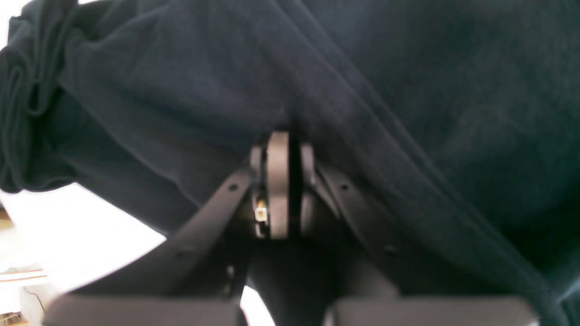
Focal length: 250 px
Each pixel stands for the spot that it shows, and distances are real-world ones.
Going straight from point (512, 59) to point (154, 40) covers 16 centimetres.
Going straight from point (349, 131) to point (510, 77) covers 6 centimetres.
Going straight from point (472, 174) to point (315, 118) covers 7 centimetres.
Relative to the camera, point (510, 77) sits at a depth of 9 centimetres.
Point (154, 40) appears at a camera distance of 13 centimetres.
